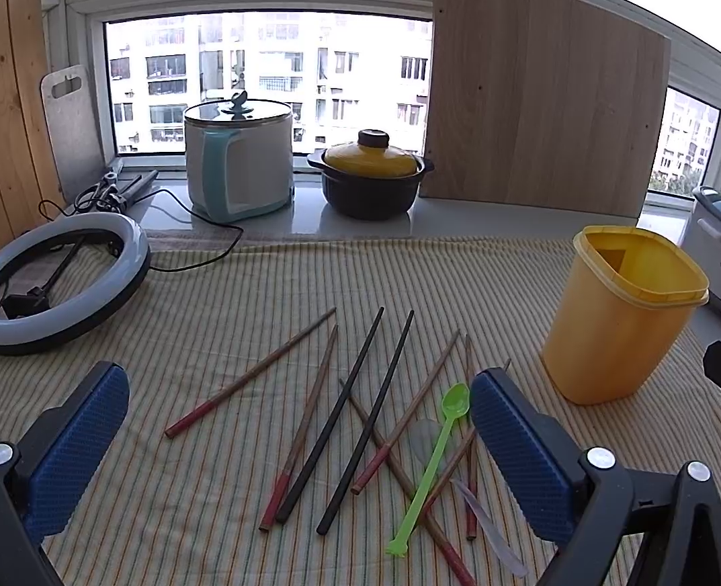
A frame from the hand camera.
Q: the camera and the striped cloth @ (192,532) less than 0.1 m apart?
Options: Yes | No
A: No
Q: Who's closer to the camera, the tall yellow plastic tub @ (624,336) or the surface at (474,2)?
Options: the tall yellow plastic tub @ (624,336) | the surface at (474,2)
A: the tall yellow plastic tub @ (624,336)
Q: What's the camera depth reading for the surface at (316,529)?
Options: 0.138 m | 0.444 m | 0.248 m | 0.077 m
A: 0.248 m
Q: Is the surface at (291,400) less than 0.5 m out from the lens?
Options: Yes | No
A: Yes
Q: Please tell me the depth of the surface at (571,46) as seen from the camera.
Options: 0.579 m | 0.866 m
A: 0.579 m
